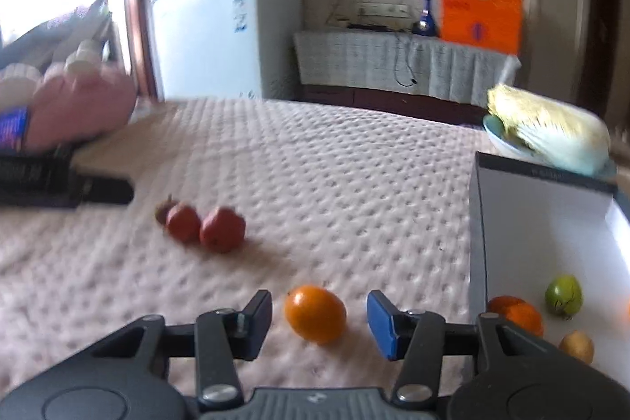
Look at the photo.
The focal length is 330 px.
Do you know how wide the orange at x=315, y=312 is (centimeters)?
3.8 cm

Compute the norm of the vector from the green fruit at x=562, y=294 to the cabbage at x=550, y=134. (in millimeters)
265 mm

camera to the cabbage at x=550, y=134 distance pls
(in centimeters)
33.3 cm

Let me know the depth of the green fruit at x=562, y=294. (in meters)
0.165 m

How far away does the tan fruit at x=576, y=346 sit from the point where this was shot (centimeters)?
13.3 cm

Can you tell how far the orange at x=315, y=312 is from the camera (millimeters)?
171 mm

